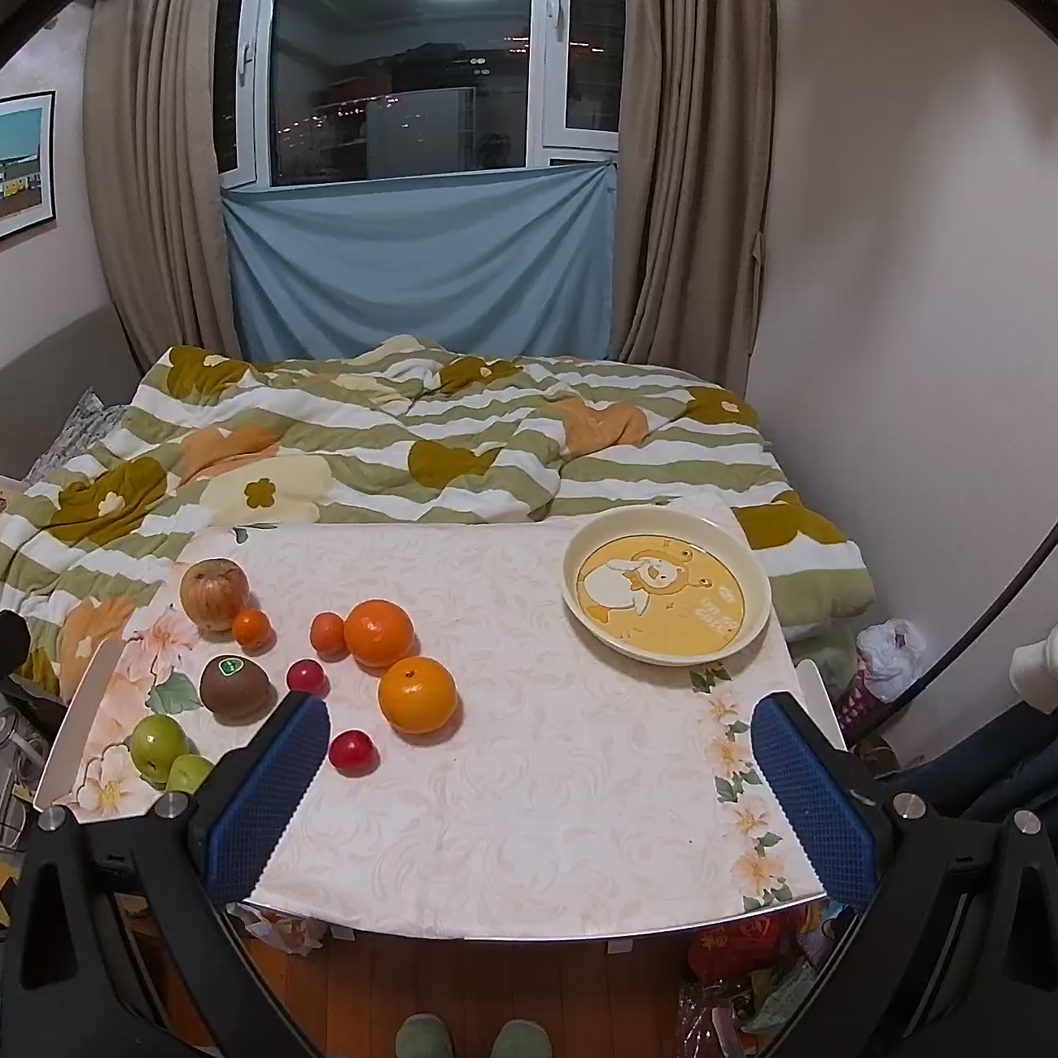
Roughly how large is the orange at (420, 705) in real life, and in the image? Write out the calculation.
Real size ≈ 5.6 cm
Edge pixels: (405, 658), (430, 733)
Size in pixels = √((430 − 405)² + (733 − 658)²) = 79 px
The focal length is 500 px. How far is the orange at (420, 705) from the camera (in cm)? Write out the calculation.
Depth = focal length × real size ÷ size in pixels = 500 × 5.6 ÷ 79 = 35.4 cm
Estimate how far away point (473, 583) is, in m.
0.47
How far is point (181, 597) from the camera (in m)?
0.38
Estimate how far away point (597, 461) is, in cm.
99.8
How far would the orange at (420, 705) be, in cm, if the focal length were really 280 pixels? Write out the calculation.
Depth = focal length × real size ÷ size in pixels = 280 × 5.6 ÷ 79 = 19.8 cm
